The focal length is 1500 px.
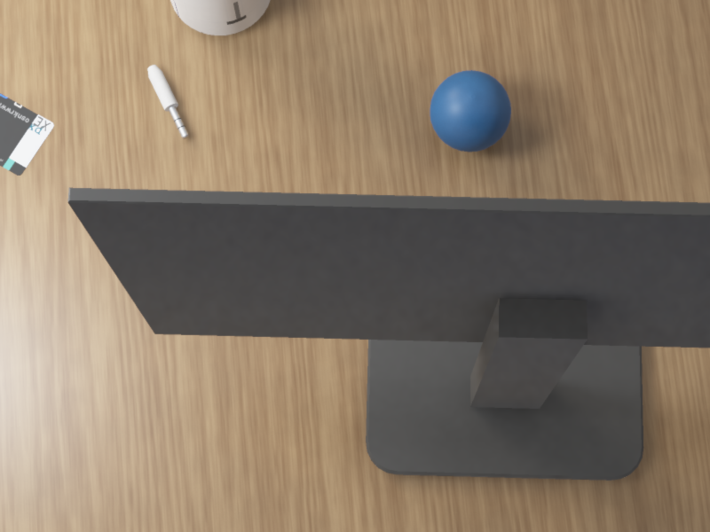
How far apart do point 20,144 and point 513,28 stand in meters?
0.430

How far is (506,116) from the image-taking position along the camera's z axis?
1.215 meters

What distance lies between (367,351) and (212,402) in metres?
0.132

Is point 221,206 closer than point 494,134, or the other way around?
point 221,206

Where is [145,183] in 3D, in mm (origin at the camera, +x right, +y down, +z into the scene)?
(-175, -69, 1253)

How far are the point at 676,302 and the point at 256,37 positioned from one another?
19.56 inches

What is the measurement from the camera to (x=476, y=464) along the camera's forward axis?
118.2cm

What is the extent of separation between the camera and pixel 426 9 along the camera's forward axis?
1291mm

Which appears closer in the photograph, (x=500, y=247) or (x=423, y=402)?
(x=500, y=247)

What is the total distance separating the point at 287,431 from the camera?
1.200m

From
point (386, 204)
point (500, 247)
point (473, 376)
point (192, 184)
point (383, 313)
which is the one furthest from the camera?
point (192, 184)

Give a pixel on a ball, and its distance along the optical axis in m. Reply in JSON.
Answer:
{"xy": [470, 111], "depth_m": 1.199}

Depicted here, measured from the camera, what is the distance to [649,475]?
1.189m

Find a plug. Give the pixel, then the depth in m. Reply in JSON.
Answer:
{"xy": [166, 97], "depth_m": 1.259}

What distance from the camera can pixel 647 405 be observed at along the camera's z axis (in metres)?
1.203

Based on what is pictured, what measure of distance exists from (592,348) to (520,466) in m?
0.113

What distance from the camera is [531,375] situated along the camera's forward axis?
105.5 centimetres

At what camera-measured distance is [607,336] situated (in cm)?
104.7

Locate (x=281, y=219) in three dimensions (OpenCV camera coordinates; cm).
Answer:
(-3.8, -2.4, 78.7)
